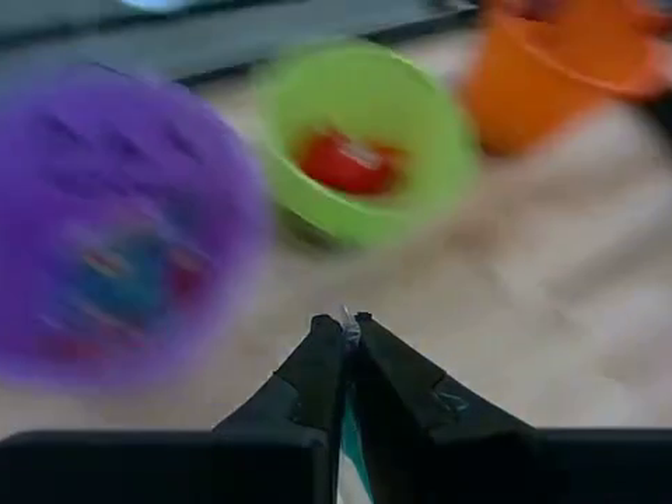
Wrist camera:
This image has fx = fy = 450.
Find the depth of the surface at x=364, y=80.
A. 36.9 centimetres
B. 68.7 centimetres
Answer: A.
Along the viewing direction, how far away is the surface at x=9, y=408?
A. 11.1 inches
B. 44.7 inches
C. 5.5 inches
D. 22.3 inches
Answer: A.
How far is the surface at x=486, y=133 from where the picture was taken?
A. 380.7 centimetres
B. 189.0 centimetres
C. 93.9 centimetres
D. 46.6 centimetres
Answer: D.
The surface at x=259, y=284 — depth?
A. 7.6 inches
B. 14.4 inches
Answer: B.
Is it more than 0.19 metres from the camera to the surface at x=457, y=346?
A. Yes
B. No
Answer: A.
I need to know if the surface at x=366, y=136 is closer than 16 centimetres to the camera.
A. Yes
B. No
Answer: B.
